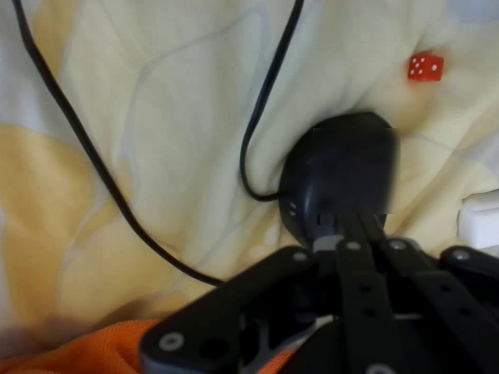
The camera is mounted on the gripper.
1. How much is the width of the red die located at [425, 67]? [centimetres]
Approximately 2.2 centimetres
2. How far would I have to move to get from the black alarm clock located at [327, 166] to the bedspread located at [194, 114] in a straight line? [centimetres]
Approximately 8.1 centimetres
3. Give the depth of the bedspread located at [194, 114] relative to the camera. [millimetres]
Approximately 215 millimetres
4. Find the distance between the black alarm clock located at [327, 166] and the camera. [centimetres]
Approximately 22.1 centimetres
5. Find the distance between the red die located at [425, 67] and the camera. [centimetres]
Approximately 24.1 centimetres
